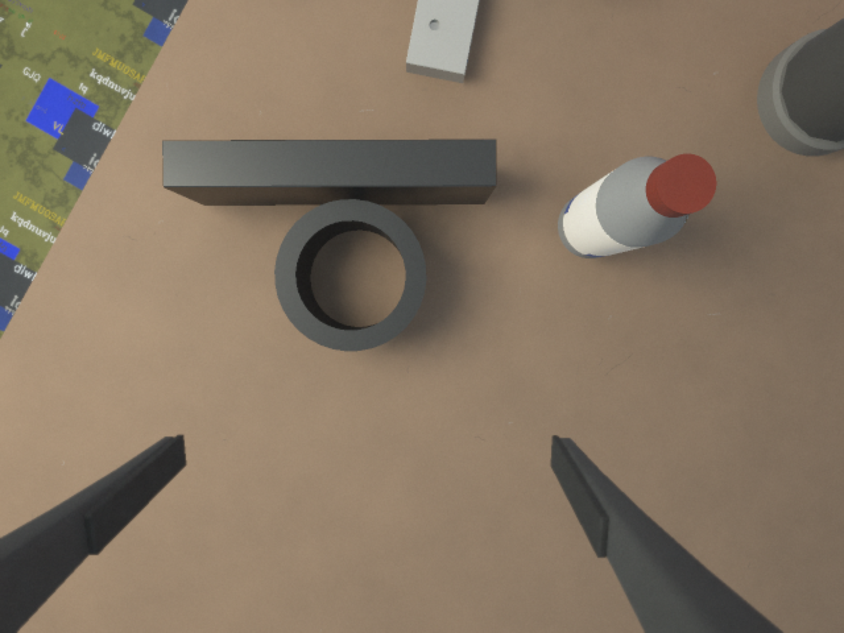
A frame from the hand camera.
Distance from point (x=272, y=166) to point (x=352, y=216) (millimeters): 61mm
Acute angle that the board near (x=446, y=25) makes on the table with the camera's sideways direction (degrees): 79 deg
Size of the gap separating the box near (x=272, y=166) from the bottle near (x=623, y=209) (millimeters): 60mm
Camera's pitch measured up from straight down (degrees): 2 deg
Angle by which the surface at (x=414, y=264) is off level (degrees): 0 deg
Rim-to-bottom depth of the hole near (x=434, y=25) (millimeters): 4mm
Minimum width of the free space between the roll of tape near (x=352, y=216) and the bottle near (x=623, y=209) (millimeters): 109mm
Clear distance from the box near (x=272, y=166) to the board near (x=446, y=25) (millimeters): 63mm
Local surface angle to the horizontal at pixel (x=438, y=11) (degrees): 0 deg
